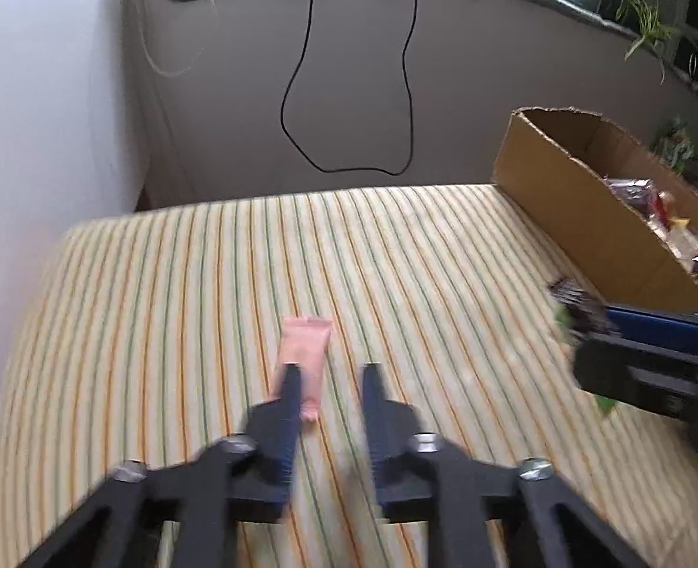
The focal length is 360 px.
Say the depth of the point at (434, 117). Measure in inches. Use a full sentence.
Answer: Looking through the camera, the point at (434, 117) is about 21.2 inches away.
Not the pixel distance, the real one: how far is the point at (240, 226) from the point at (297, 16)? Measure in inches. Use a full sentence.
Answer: The straight-line distance between the point at (240, 226) and the point at (297, 16) is 13.9 inches.
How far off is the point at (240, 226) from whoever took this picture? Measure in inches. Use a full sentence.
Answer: Relative to the camera, the point at (240, 226) sits at a depth of 7.9 inches.
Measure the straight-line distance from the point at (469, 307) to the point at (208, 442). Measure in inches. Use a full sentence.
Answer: The point at (208, 442) lies at a distance from the point at (469, 307) of about 5.5 inches.
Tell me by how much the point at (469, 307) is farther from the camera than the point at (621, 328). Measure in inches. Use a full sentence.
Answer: Behind the point at (621, 328), at a greater camera distance, sits the point at (469, 307), by 2.9 inches.
